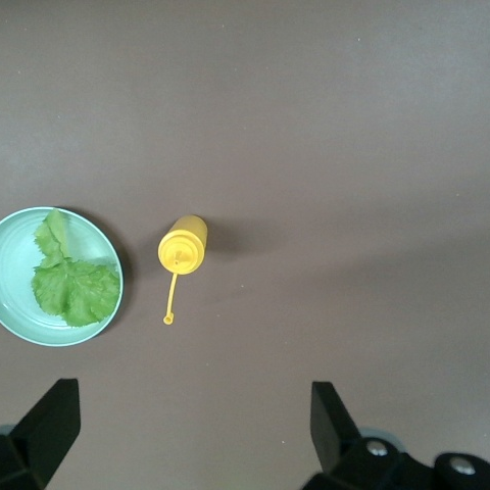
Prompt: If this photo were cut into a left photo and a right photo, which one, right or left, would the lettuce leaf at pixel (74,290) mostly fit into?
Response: left

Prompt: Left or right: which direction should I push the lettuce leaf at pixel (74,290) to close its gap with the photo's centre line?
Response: right

